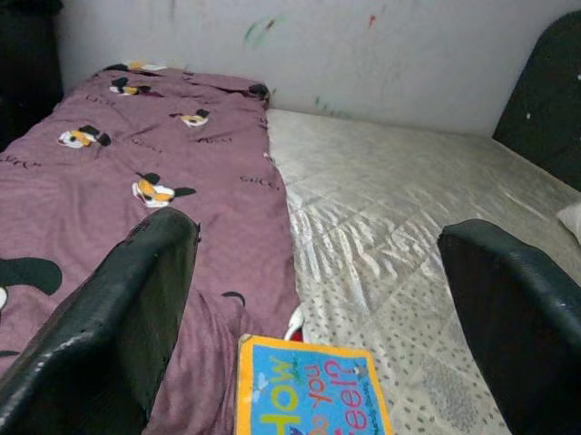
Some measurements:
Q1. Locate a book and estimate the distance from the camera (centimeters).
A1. (x=309, y=385), 45.8 centimeters

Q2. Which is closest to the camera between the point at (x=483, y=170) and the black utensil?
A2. I'd need a view that shows the black utensil, and this one doesn't.

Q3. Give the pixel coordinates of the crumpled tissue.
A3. I can't find the crumpled tissue in this picture.

